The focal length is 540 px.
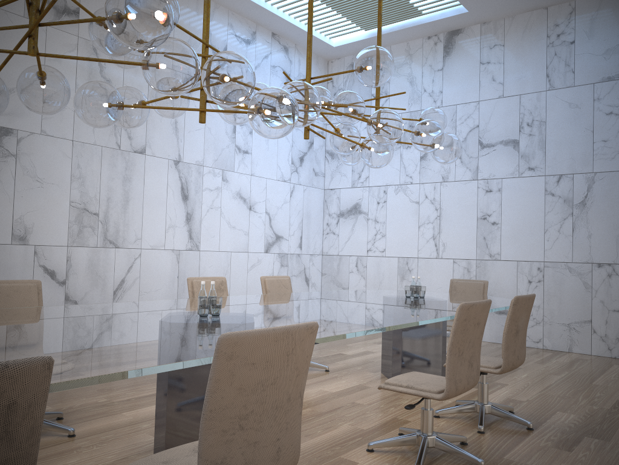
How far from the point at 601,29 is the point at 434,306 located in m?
5.40

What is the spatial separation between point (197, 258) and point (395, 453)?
5.04 meters

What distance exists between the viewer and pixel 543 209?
779 cm

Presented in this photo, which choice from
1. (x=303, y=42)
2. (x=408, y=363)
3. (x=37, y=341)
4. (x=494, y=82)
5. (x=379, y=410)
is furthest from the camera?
(x=303, y=42)

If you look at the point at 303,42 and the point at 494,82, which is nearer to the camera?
the point at 494,82

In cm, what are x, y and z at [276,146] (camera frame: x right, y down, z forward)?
(-56, -147, 919)

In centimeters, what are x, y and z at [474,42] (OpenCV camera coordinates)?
(263, -303, 857)

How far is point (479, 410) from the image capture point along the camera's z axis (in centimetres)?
409

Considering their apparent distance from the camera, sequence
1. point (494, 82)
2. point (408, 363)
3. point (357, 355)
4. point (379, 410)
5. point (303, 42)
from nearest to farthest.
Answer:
point (379, 410) → point (408, 363) → point (357, 355) → point (494, 82) → point (303, 42)

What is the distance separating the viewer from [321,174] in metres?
10.2

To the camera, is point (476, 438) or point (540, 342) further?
point (540, 342)

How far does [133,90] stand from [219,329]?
69.7 inches

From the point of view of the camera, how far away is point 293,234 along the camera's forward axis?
31.3 ft

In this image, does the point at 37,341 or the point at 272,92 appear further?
the point at 272,92

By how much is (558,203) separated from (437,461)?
550cm

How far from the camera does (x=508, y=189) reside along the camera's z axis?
811 cm

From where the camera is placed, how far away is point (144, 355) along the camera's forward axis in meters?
2.06

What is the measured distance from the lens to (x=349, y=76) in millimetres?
10042

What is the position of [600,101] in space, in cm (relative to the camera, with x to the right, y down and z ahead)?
(402, -181, 740)

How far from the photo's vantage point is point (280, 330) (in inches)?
70.8

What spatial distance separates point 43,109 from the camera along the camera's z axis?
3.04 meters

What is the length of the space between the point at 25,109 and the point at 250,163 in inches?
139

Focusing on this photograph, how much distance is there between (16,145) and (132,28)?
173 inches
